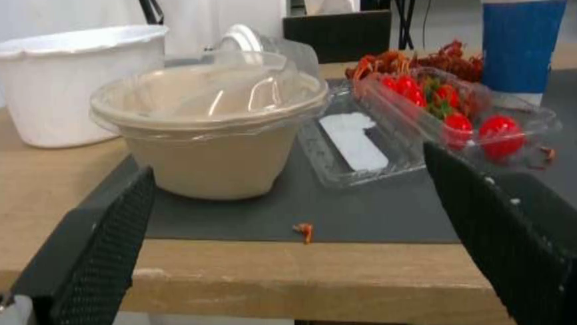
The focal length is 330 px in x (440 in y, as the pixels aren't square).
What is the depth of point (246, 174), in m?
0.240
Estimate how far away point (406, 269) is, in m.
0.186
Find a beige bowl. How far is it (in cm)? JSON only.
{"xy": [207, 126], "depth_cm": 20.5}
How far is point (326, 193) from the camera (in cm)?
26.1
